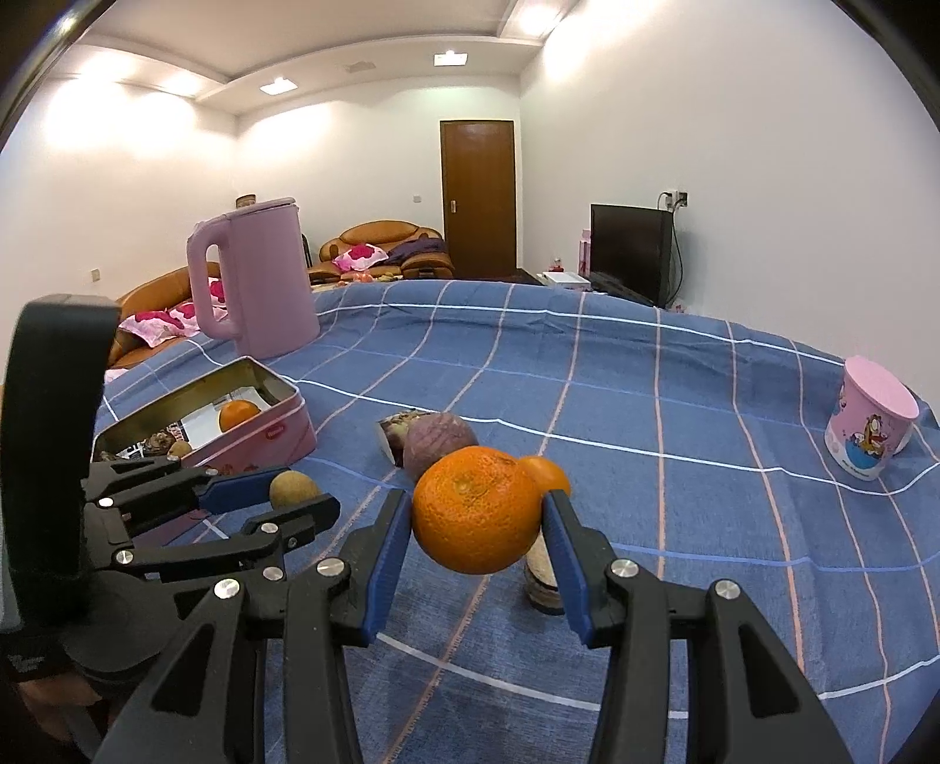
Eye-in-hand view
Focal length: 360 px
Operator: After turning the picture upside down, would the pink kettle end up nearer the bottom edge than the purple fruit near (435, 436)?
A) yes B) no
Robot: A
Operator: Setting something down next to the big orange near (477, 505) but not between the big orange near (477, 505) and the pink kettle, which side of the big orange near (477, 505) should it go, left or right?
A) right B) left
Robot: A
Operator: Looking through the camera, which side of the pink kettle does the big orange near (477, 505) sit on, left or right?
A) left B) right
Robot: B
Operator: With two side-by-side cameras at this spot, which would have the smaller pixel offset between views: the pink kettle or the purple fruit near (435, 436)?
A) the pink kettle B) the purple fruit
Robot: A
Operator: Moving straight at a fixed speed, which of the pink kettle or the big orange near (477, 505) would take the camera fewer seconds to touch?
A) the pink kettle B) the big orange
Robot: B
